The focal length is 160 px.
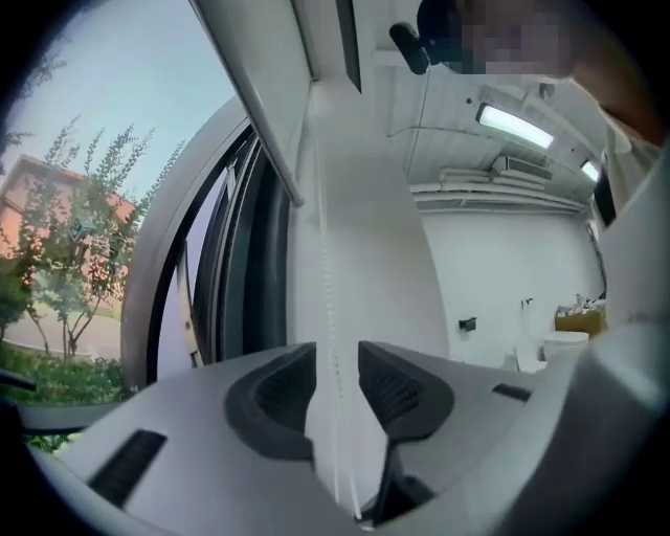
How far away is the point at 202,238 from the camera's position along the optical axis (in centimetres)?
25.2

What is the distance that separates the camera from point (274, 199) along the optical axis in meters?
0.249

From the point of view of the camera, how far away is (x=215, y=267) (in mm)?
170

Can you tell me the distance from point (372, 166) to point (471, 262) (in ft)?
6.854

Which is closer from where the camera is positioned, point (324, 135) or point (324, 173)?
point (324, 173)

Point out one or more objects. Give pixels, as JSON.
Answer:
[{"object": "strip light", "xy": [513, 125]}, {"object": "ceiling", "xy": [471, 158]}]

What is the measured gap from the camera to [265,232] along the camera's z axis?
231 mm

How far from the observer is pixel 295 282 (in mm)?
238

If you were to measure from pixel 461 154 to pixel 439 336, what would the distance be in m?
2.206

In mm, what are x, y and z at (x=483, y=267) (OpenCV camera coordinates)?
(1846, 8, 1550)

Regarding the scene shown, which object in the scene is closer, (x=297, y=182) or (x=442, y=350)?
(x=442, y=350)

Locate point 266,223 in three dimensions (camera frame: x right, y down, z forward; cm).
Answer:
(-11.0, -6.9, 23.6)

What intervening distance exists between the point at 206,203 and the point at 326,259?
278 mm

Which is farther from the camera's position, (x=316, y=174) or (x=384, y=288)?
(x=316, y=174)

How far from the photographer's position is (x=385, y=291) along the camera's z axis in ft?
0.696

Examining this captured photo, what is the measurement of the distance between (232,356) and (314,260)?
6.73 inches

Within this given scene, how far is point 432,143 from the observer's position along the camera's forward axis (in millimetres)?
1251

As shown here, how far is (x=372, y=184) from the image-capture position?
0.268 meters
